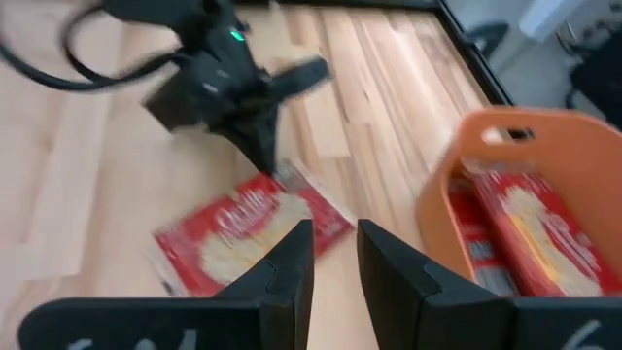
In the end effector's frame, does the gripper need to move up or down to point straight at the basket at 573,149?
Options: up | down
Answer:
down
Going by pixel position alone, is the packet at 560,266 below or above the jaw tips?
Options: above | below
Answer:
below
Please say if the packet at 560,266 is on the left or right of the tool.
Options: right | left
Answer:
right
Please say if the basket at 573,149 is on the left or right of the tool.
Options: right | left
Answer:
right
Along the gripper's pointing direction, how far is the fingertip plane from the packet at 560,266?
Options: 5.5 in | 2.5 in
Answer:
5.5 in
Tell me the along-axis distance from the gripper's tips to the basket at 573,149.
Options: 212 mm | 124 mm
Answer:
212 mm
